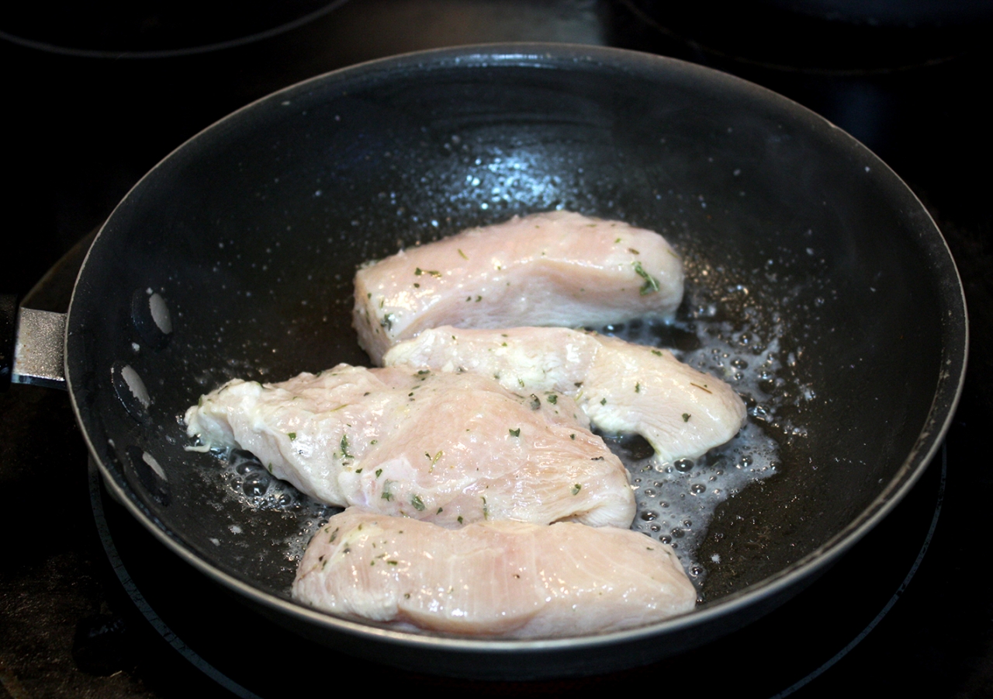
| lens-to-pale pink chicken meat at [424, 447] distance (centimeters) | 38.6 |
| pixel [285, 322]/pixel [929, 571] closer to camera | pixel [929, 571] |
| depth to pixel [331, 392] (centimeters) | 40.4 |
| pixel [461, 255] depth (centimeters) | 44.8 |
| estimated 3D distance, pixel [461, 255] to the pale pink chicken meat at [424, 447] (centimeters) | 9.3 |
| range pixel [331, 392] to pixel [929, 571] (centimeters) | 20.5 |
